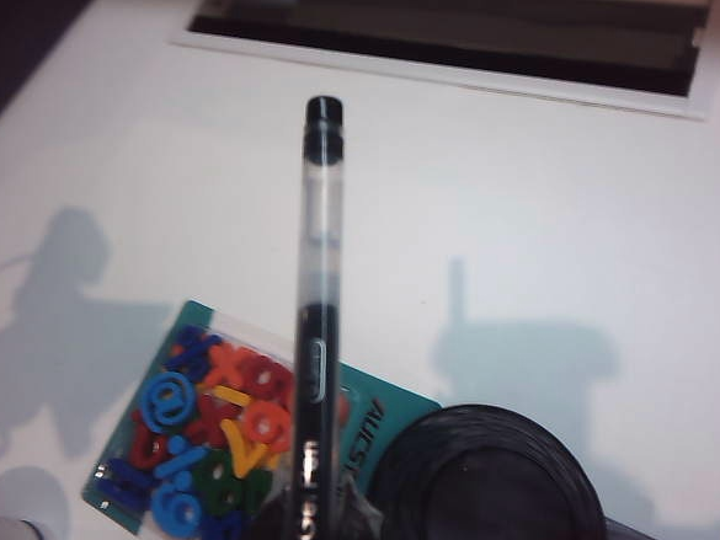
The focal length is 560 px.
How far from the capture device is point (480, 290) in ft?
1.011

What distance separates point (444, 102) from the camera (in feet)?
1.194

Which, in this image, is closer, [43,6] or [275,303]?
[275,303]

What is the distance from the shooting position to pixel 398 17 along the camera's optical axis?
404 mm

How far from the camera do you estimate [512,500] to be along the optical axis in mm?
261

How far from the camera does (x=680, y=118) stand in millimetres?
315

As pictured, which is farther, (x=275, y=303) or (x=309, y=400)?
(x=275, y=303)

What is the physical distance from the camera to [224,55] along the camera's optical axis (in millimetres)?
440

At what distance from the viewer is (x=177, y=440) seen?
12.24 inches

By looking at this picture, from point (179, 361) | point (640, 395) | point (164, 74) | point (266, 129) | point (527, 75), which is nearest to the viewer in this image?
point (640, 395)

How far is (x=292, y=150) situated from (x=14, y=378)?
239 mm

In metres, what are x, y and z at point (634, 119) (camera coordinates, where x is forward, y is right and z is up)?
(0.322, 0.158, 0.086)

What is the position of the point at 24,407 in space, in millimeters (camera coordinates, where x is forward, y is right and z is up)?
(364, -216, -89)

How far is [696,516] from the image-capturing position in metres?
0.242

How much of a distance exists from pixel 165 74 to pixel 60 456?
291mm

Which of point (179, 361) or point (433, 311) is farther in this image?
point (179, 361)

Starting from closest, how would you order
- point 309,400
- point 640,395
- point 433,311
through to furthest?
1. point 309,400
2. point 640,395
3. point 433,311

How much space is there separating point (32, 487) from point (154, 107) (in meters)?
0.279

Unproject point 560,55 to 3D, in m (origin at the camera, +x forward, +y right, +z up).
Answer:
(0.353, 0.126, 0.135)

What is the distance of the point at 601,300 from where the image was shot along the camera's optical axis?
0.946 ft

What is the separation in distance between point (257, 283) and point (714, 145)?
27.2cm

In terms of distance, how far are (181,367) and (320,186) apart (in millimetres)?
264

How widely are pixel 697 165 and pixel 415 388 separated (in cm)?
19.4
